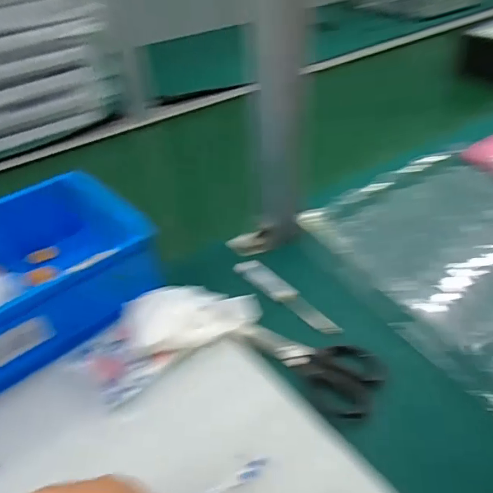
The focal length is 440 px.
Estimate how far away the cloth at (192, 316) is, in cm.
44.8
